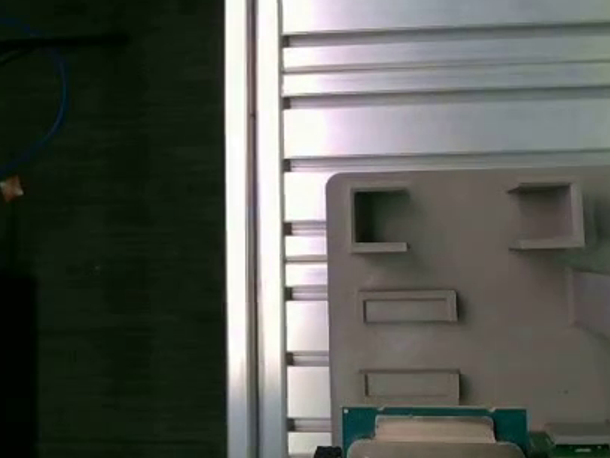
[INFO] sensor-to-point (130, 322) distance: 126.5 cm
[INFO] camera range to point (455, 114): 35.8 cm
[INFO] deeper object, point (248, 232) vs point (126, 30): point (126, 30)
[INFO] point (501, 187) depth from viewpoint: 34.7 cm
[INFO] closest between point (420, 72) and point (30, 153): point (420, 72)
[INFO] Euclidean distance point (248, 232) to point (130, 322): 96.7 cm
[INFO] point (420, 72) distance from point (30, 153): 115.3 cm
